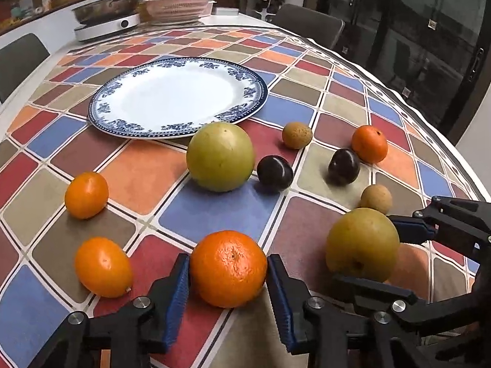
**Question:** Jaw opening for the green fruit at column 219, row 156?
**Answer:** Approx. 2 inches.

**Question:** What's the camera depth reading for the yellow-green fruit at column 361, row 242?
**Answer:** Approx. 4 inches.

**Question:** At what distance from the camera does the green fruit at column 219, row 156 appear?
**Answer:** Approx. 6 inches.

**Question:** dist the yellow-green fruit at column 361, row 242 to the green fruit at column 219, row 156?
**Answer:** Approx. 4 inches.

